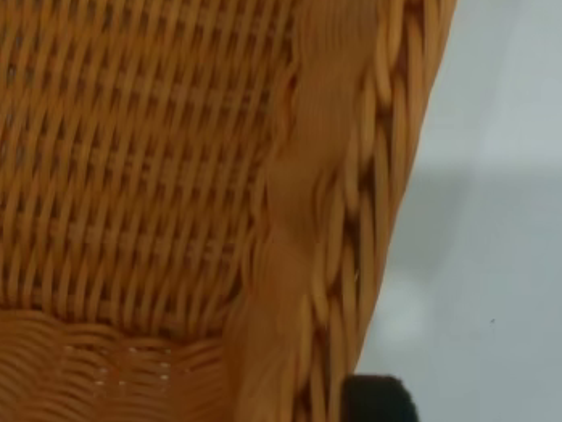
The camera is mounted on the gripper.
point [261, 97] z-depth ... 30 centimetres
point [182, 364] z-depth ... 29 centimetres
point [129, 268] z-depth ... 30 centimetres
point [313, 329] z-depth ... 21 centimetres
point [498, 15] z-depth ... 30 centimetres
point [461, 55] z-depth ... 30 centimetres
